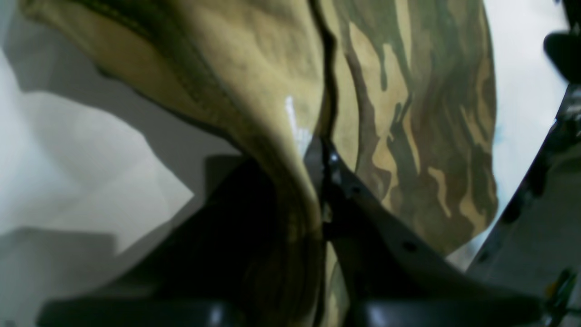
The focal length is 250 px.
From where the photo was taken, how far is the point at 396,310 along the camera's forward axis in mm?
38

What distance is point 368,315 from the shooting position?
1.49 inches
